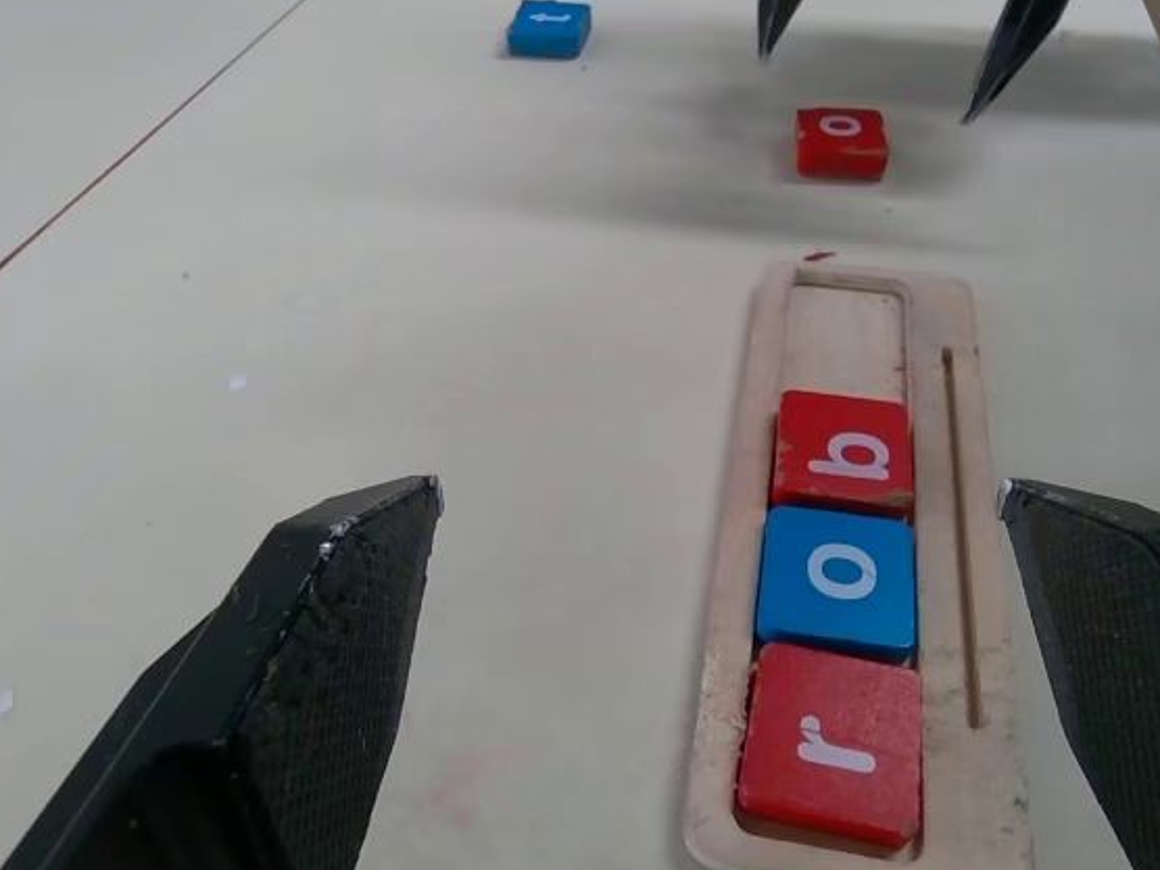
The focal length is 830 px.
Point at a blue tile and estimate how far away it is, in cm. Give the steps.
Position in the image: (839, 570)
Endpoints: (762, 573), (915, 593)
Apparent size = √((915 - 762)² + (593 - 573)²) = 154 px
True size ≈ 3.0 cm
Depth = focal length · true size / apparent size = 830 · 3.0 / 154 = 16.2 cm
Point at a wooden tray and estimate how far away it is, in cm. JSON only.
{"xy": [829, 328], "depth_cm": 22.3}
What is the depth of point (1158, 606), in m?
0.073
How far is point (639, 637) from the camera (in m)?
0.168
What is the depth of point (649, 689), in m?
0.160
